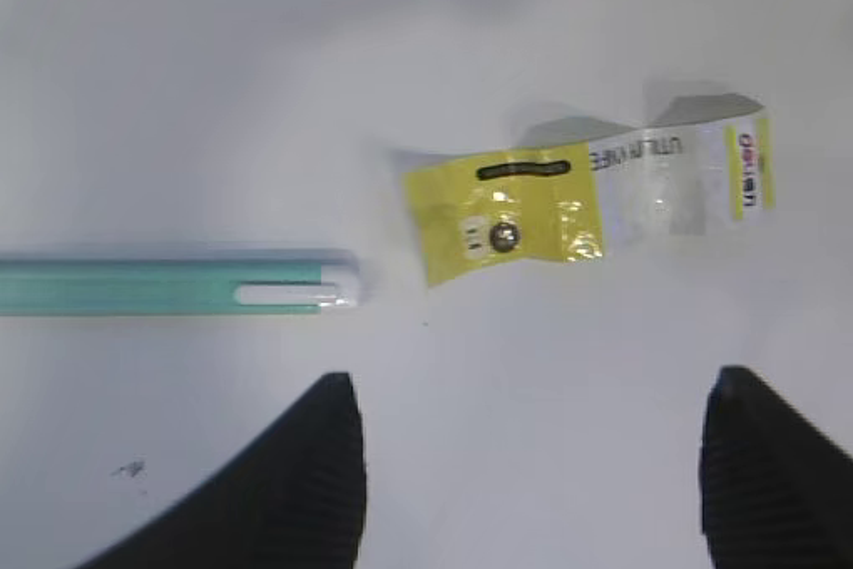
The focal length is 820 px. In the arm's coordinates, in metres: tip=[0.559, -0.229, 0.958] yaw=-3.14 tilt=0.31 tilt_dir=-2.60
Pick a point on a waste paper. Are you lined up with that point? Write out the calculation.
Waste paper: pixel (586, 208)
Where the gripper would land: (391, 174)
Offset right in the image ≈ 0.061 m
Offset up in the image ≈ -0.011 m
Image right, in the arm's axes = (cos(yaw), sin(yaw)) = (cos(-3.14), sin(-3.14)) = (-1.000, -0.002)
Image up, in the arm's axes = (-sin(yaw), cos(yaw)) = (0.002, -1.000)
Move = offset right * image right + offset up * image up = 0.061 * (-1.000, -0.002) + (-0.011) * (0.002, -1.000) = (-0.061, 0.011) m
New position = tip + move = (0.559, -0.229) + (-0.061, 0.011) = (0.498, -0.218) m
Distance to move = sqrt((-0.061)^2 + 0.011^2) = 0.062 m
Lined up (within 0.02 m)? 0.062 >= 0.02, so no
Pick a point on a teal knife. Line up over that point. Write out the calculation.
Teal knife: pixel (169, 283)
Where the gripper would land: (391, 174)
Offset right in the image ≈ -0.068 m
Offset up in the image ≈ -0.027 m
Image right, in the arm's axes = (cos(yaw), sin(yaw)) = (cos(-3.14), sin(-3.14)) = (-1.000, -0.002)
Image up, in the arm's axes = (-sin(yaw), cos(yaw)) = (0.002, -1.000)
Move = offset right * image right + offset up * image up = -0.068 * (-1.000, -0.002) + (-0.027) * (0.002, -1.000) = (0.068, 0.027) m
New position = tip + move = (0.559, -0.229) + (0.068, 0.027) = (0.627, -0.202) m
Distance to move = sqrt(0.068^2 + 0.027^2) = 0.073 m
Lined up to begin with (within 0.02 m)? 0.073 >= 0.02, so no
